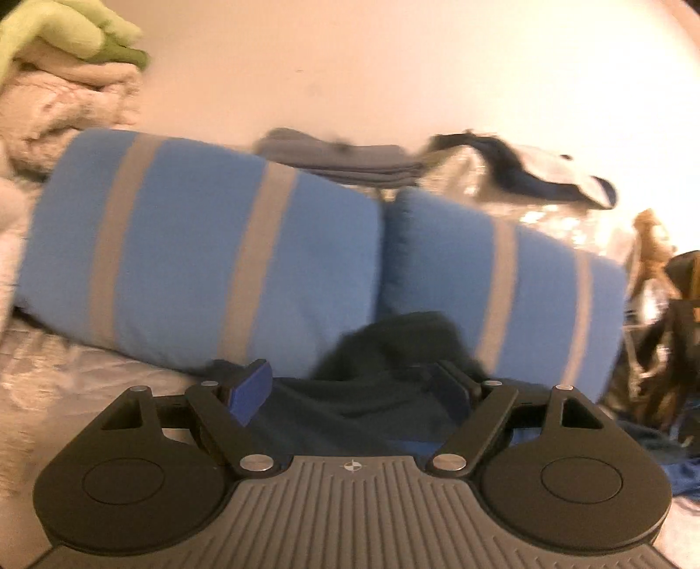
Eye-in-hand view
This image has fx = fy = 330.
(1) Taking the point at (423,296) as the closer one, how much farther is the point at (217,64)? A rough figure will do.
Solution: The point at (217,64) is farther by 132mm.
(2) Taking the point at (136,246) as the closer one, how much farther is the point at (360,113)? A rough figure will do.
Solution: The point at (360,113) is farther by 315mm.
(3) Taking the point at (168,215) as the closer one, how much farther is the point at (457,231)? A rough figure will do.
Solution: The point at (457,231) is farther by 121mm.
